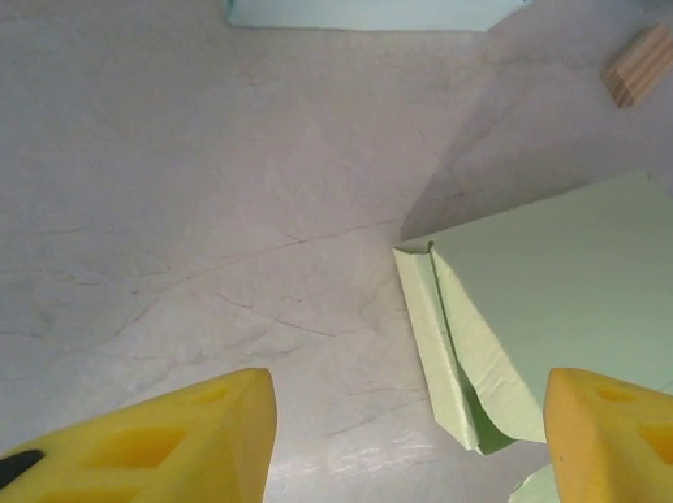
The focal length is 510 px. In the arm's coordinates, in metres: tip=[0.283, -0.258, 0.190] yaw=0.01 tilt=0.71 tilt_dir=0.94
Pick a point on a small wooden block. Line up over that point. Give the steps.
Small wooden block: pixel (639, 64)
Going straight down, the gripper lands at: (246, 308)
Error right in the picture ~ 0.246 m
Error up in the picture ~ 0.150 m
Picture right, in the arm's axes = (cos(yaw), sin(yaw)) = (cos(0.01), sin(0.01)) = (1.000, 0.010)
Picture up, in the arm's axes = (-sin(yaw), cos(yaw)) = (-0.010, 1.000)
Move = error right * picture right + error up * picture up = 0.246 * (1.000, 0.010) + 0.150 * (-0.010, 1.000) = (0.244, 0.152) m
New position = tip + move = (0.283, -0.258) + (0.244, 0.152) = (0.527, -0.106) m
Distance to move = sqrt(0.244**2 + 0.152**2) = 0.287 m
Lined up to begin with (within 0.02 m)? 0.287 >= 0.02, so no
